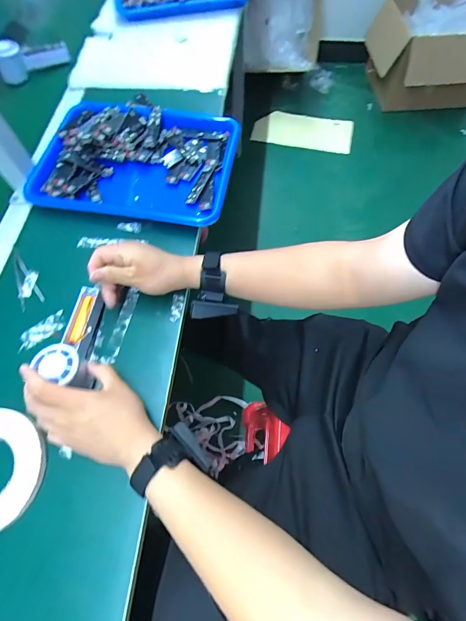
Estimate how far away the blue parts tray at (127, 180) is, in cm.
57.8
